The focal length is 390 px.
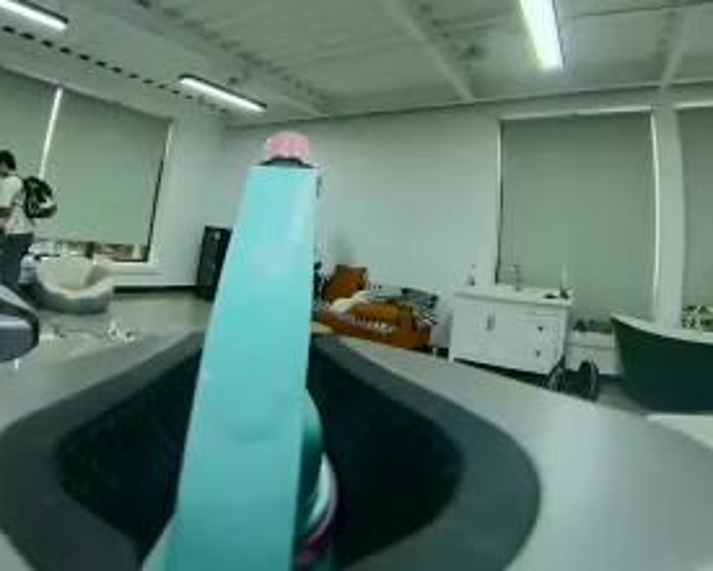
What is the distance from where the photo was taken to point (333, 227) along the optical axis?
16.500 feet

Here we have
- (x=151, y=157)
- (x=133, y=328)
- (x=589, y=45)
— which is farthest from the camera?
(x=151, y=157)

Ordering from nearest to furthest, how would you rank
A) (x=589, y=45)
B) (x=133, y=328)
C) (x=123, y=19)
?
(x=123, y=19) < (x=589, y=45) < (x=133, y=328)

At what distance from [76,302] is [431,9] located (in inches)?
171.81

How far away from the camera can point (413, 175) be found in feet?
14.776

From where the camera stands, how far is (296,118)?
511.0 cm

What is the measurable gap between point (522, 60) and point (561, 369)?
2.642m

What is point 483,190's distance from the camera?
419.0 cm

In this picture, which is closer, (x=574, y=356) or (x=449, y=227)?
(x=574, y=356)

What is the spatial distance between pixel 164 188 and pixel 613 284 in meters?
5.560

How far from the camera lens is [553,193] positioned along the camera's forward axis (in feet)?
12.762

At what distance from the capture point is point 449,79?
3305mm

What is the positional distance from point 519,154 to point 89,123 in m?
5.232

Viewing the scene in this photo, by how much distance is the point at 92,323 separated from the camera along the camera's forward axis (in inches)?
137.97

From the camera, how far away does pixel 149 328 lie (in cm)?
377.7

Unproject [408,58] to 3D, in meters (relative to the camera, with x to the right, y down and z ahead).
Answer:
(0.574, -2.078, 3.331)

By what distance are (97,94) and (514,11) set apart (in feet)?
15.707

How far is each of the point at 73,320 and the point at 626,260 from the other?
17.549 ft

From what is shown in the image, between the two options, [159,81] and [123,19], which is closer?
[123,19]

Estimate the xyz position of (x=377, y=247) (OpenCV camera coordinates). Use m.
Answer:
(0.251, -0.434, 4.773)

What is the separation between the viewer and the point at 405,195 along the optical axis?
4575 millimetres

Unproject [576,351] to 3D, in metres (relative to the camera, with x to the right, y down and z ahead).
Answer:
(2.027, 0.689, 3.713)

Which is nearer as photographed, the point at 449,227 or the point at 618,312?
the point at 618,312
